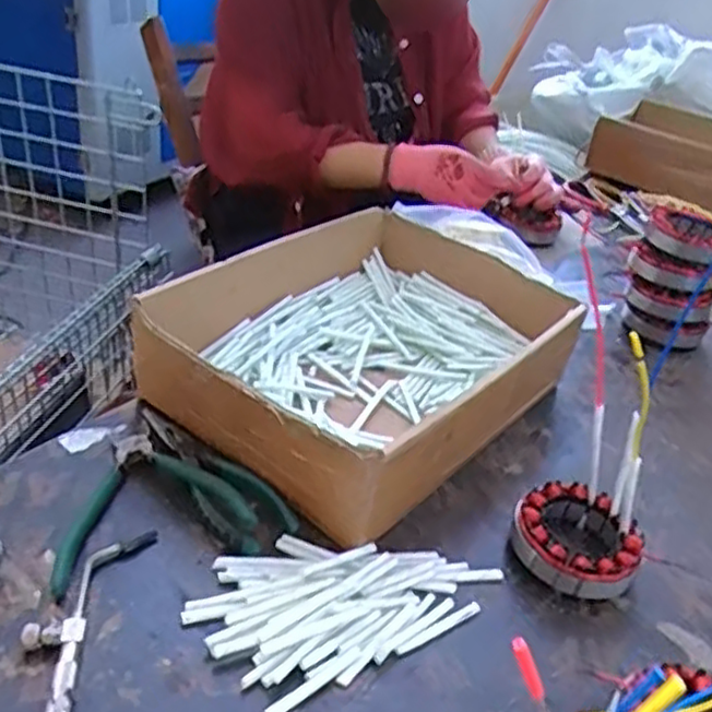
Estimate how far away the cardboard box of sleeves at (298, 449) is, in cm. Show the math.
Opposite edges: (136, 295), (419, 503)
Actual span ≈ 30.0 cm
Apparent span = sqrt((419 - 136)^2 + (503 - 295)^2) = 351 px
Focal length ≈ 740 px
Distance from the camera = focal length * actual span / apparent span = 740 * 30.0 / 351 = 63.2 cm
